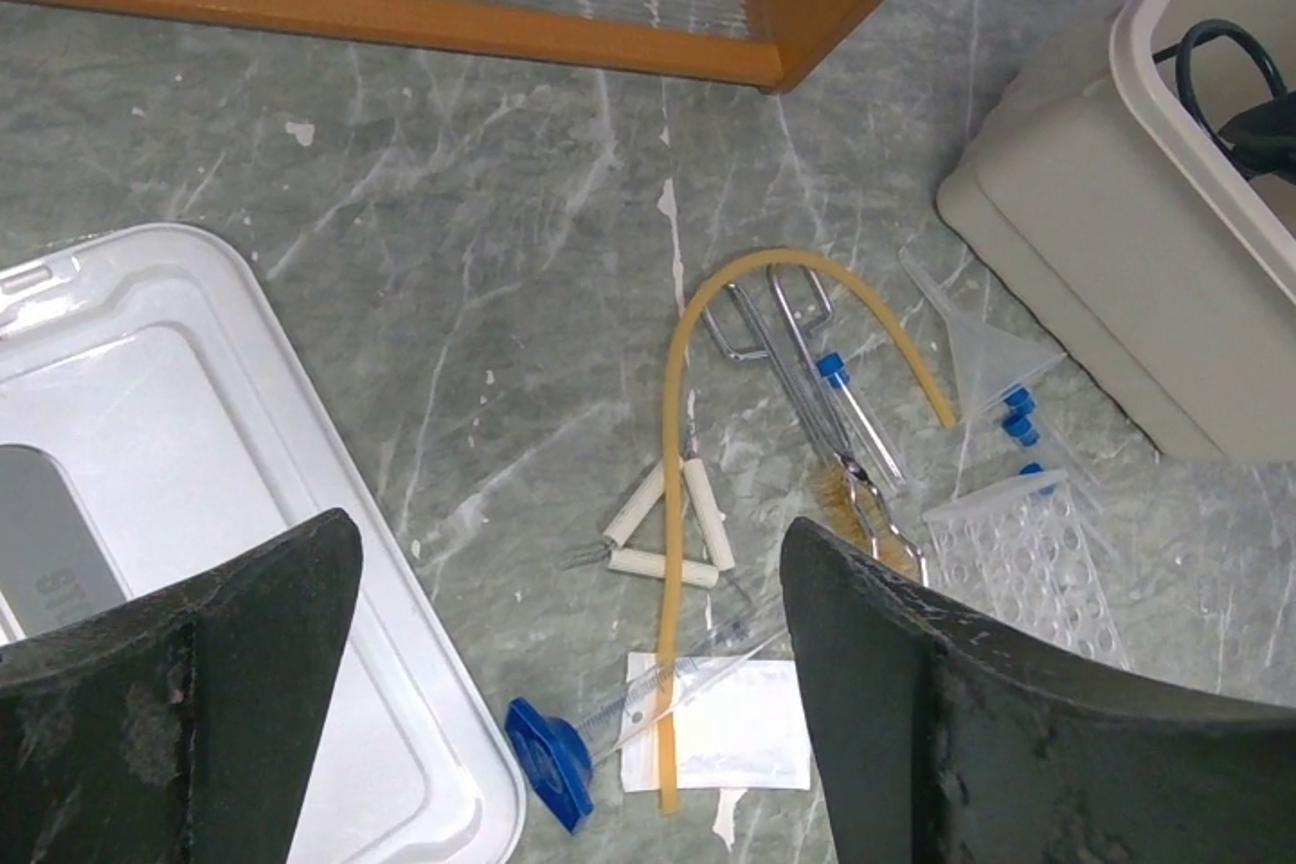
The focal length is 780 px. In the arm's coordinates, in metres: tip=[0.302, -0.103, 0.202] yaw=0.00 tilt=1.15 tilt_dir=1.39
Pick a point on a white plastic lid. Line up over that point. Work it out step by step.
White plastic lid: pixel (105, 359)
Where the gripper would land: (419, 573)
Error right in the picture ≈ -0.123 m
Error up in the picture ≈ 0.075 m
Picture right, in the arm's axes = (cos(yaw), sin(yaw)) = (cos(0.00), sin(0.00)) = (1.000, 0.000)
Picture up, in the arm's axes = (-sin(yaw), cos(yaw)) = (0.000, 1.000)
Move = error right * picture right + error up * picture up = -0.123 * (1.000, 0.000) + 0.075 * (0.000, 1.000) = (-0.123, 0.075) m
New position = tip + move = (0.302, -0.103) + (-0.123, 0.075) = (0.179, -0.028) m
Length of the move = sqrt((-0.123)^2 + 0.075^2) = 0.144 m
Lined up before the move (within 0.02 m)? 0.144 >= 0.02, so no
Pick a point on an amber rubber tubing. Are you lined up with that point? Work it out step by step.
Amber rubber tubing: pixel (773, 256)
Where the gripper would land: (419, 573)
Error right in the picture ≈ 0.165 m
Error up in the picture ≈ 0.163 m
Picture right, in the arm's axes = (cos(yaw), sin(yaw)) = (cos(0.00), sin(0.00)) = (1.000, 0.000)
Picture up, in the arm's axes = (-sin(yaw), cos(yaw)) = (0.000, 1.000)
Move = error right * picture right + error up * picture up = 0.165 * (1.000, 0.000) + 0.163 * (0.000, 1.000) = (0.165, 0.163) m
New position = tip + move = (0.302, -0.103) + (0.165, 0.163) = (0.467, 0.060) m
Length of the move = sqrt(0.165^2 + 0.163^2) = 0.232 m
Lined up (within 0.02 m)? 0.232 >= 0.02, so no
